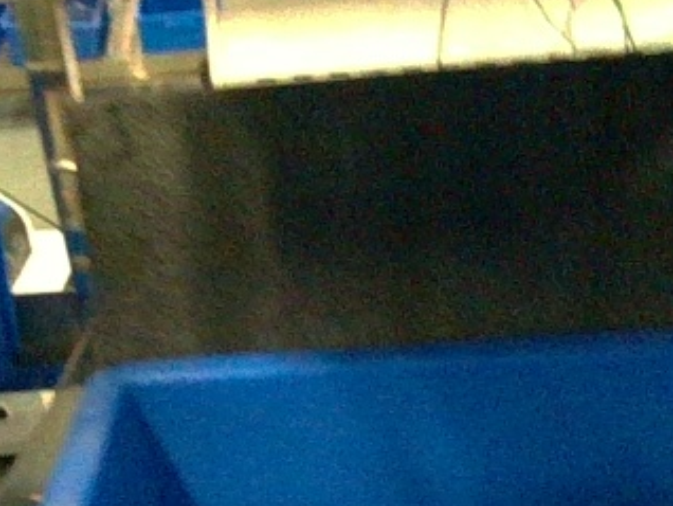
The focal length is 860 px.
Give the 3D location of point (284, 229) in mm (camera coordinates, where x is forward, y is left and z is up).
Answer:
(348, 21, 9)

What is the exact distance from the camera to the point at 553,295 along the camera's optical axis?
1.189 ft

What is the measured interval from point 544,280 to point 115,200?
0.579 ft

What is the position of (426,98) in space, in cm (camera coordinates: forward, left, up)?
(33.7, -3.3, 5.7)

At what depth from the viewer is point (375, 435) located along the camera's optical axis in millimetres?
356

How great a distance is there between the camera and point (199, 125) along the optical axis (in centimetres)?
33.6

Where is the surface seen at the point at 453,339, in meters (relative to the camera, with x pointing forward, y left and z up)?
(0.366, -0.049, -0.037)

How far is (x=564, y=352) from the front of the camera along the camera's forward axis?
35.1 cm

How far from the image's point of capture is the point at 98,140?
0.336 m

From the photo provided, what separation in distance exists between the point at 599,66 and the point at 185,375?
0.645ft

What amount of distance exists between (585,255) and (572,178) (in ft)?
0.105

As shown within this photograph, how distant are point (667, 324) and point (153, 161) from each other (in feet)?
0.725

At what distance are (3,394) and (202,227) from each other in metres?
0.570

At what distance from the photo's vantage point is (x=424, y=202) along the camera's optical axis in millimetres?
348

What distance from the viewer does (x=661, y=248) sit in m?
0.360

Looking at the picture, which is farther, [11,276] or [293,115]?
[11,276]

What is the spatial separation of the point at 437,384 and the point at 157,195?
135 millimetres

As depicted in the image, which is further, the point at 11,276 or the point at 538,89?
the point at 11,276

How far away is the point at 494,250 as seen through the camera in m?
0.355

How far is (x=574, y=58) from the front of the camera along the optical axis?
337mm

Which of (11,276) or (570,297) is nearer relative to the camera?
(570,297)
